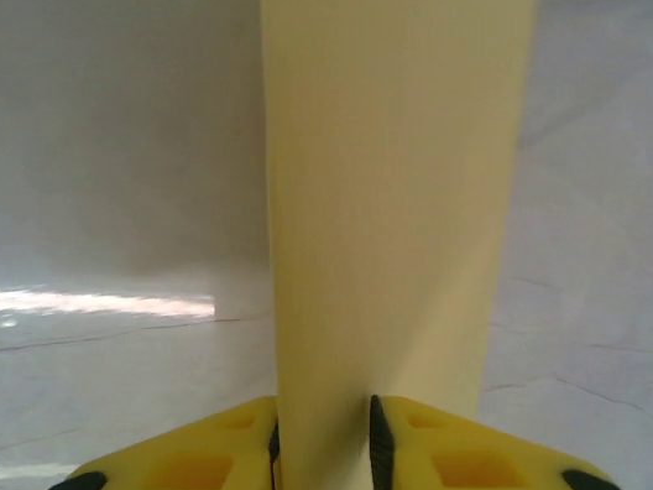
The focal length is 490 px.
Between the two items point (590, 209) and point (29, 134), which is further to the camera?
point (590, 209)

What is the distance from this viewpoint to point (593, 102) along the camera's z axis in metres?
0.14

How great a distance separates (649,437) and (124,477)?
9.86 inches

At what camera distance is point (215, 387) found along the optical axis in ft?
0.44

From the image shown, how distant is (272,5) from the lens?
9.5cm

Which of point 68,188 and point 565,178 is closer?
point 68,188

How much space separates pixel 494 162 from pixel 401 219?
0.03 metres

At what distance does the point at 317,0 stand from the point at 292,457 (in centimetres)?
9.0

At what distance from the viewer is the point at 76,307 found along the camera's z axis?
0.365 feet

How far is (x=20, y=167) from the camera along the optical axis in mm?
95

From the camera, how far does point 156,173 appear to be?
0.10 m

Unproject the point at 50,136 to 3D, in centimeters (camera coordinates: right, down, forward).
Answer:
(-5.5, -2.1, 9.5)

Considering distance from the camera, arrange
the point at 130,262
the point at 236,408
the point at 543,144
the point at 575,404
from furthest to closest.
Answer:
the point at 575,404 → the point at 543,144 → the point at 130,262 → the point at 236,408

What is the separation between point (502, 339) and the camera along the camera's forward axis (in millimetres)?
165

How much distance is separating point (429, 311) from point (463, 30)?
7.6cm

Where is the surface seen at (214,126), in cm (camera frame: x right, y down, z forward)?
(-2.4, -2.6, 10.4)

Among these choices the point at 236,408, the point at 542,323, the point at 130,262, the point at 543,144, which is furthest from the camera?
the point at 542,323

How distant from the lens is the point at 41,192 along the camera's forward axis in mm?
99

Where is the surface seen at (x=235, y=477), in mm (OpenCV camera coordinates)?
(-12, 30, 62)

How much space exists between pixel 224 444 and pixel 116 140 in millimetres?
65

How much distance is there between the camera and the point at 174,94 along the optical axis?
99 millimetres

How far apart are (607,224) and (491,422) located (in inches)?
3.25

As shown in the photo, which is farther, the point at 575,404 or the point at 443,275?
the point at 575,404
